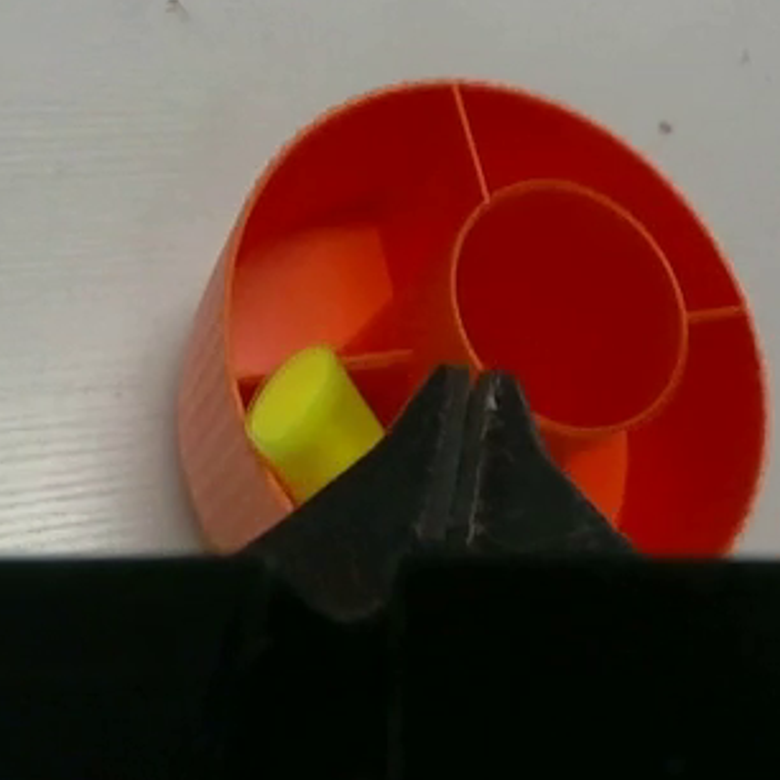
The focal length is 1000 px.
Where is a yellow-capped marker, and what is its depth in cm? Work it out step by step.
Position in the image: (312, 421)
Opposite edges: (264, 454), (355, 389)
Size in the image = √((355 - 264)² + (454 - 389)²) = 112 px
Physical size ≈ 2.2 cm
Depth = focal length × physical size / size in the image = 1000 × 2.2 / 112 = 19.6 cm
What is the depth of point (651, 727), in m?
0.031
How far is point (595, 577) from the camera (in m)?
0.034
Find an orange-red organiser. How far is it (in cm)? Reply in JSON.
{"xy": [516, 228], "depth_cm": 24.1}
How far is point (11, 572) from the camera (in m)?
0.035
